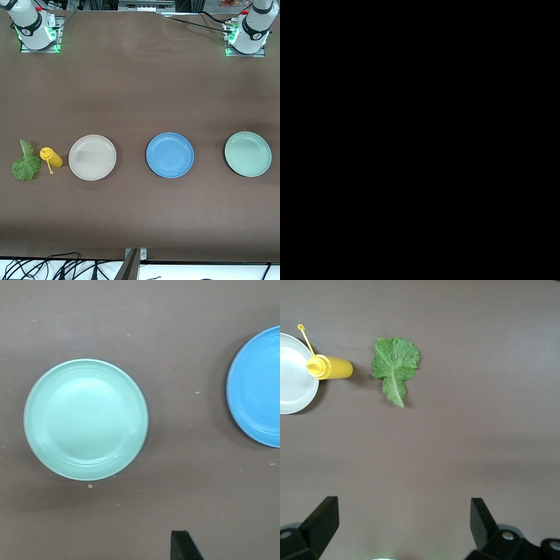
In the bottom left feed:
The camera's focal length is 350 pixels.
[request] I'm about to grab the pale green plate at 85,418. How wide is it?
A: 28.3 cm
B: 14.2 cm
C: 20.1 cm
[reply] C
